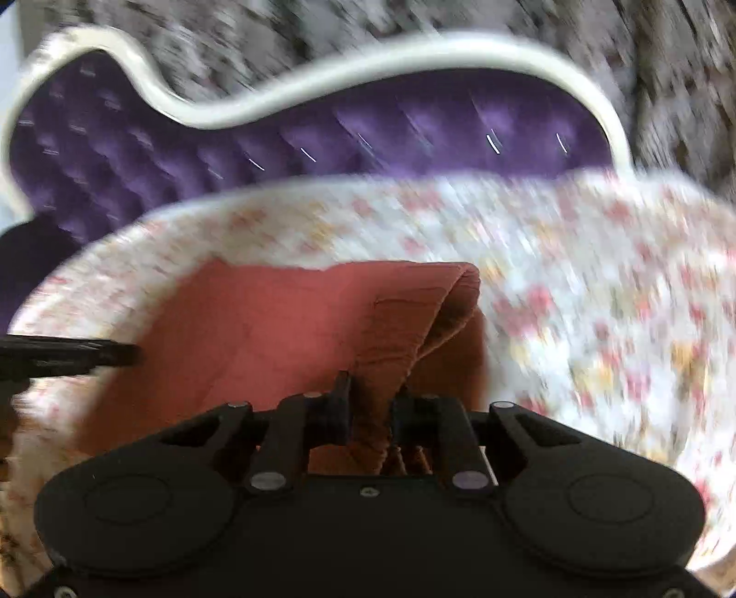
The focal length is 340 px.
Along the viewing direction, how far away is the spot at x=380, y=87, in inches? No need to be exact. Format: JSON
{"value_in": 17}
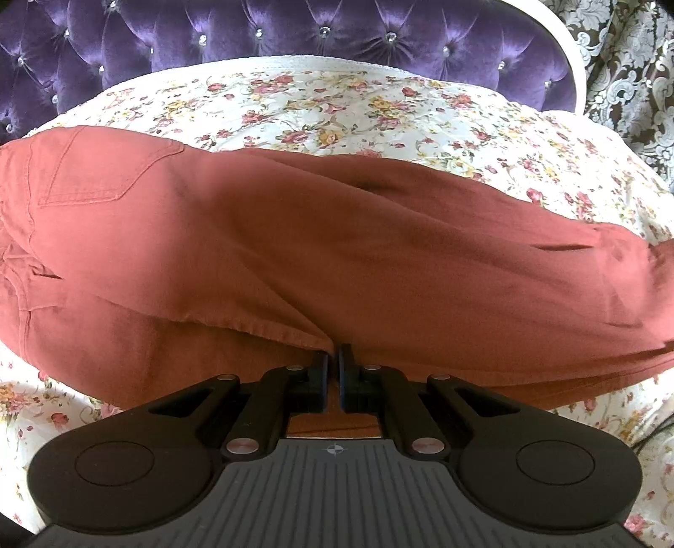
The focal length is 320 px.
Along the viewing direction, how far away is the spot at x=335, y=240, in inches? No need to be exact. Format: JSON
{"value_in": 7}
